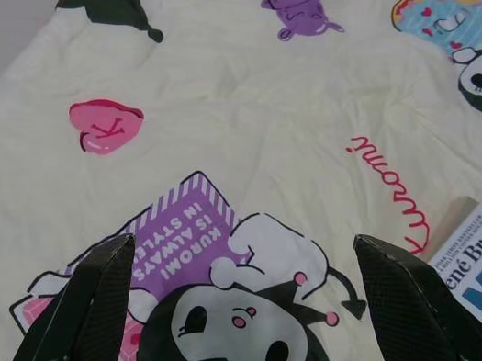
The real-world width of the pink heart seen at 106,122 is close to 62 mm.
The pink heart seen at 106,122 appears at a camera distance of 368 mm.
